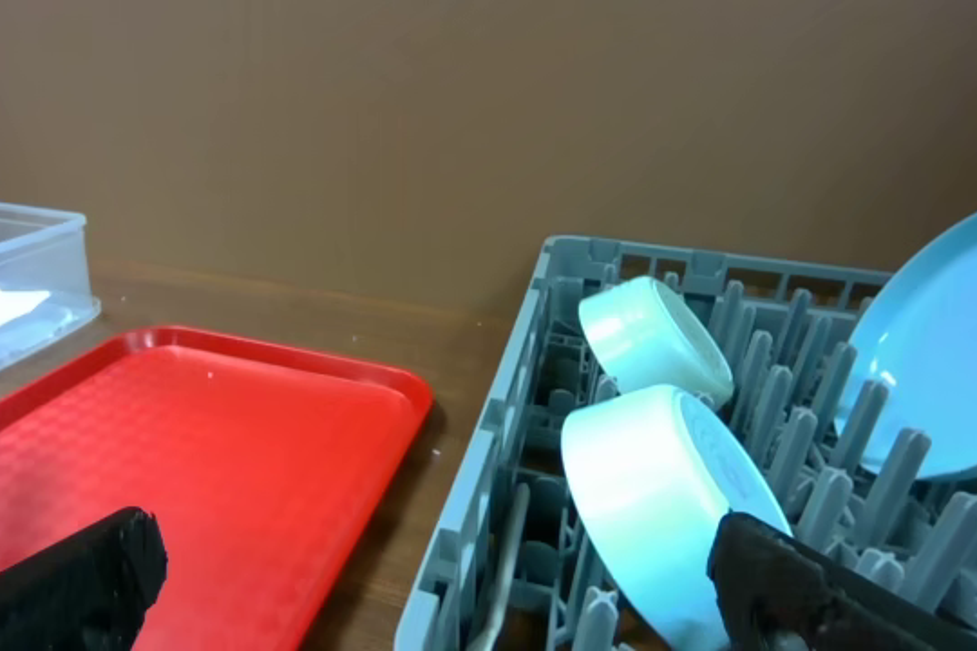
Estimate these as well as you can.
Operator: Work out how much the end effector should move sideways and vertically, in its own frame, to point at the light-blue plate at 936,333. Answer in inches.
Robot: right: 13.2, down: 3.8
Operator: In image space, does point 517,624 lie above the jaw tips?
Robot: no
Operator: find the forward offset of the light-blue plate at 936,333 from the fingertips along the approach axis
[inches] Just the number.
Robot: 11.1
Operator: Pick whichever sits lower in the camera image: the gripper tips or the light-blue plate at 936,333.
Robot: the gripper tips
